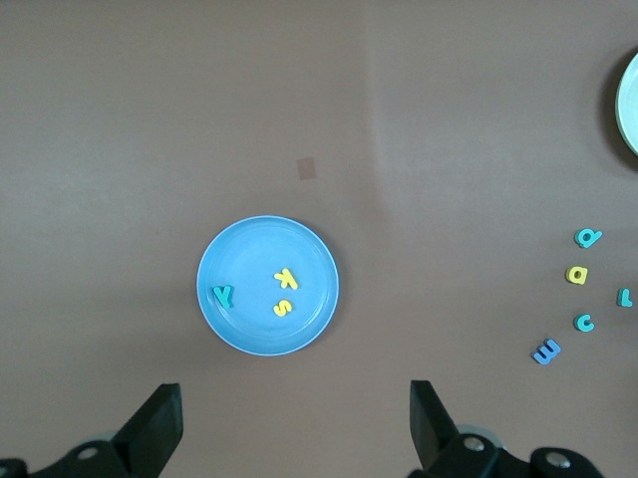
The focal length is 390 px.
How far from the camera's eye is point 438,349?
0.567 meters

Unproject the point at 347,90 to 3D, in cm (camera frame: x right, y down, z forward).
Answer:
(3.6, -21.7, 54.6)

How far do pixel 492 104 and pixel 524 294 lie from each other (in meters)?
0.279

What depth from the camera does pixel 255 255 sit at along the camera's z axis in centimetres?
55.4

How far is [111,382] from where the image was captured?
0.571 metres

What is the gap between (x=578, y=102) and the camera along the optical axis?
54.6cm

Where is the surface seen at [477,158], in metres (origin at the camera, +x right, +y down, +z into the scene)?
(0.222, -0.121, 0.551)

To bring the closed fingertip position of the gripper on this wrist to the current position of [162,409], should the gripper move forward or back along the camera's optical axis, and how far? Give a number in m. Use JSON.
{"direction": "back", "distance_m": 0.032}

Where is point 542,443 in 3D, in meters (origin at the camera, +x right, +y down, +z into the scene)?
(0.332, 0.301, 0.575)

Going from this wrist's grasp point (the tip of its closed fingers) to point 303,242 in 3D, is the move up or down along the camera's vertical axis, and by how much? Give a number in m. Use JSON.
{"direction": "up", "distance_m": 0.064}

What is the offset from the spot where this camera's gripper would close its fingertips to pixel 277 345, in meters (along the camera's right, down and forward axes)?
(-0.054, 0.083, 0.389)

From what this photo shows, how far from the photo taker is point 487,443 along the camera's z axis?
104 millimetres

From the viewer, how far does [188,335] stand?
0.567 metres

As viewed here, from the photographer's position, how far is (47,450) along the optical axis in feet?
1.893

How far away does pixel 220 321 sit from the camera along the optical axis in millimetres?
553

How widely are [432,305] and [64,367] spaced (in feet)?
1.814

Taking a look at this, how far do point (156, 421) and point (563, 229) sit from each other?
0.597 meters

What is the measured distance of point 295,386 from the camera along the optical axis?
571mm

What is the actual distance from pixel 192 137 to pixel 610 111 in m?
0.598

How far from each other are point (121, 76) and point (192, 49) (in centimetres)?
11.0

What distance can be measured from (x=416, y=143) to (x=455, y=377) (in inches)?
13.69

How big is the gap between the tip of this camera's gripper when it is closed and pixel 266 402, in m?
0.450
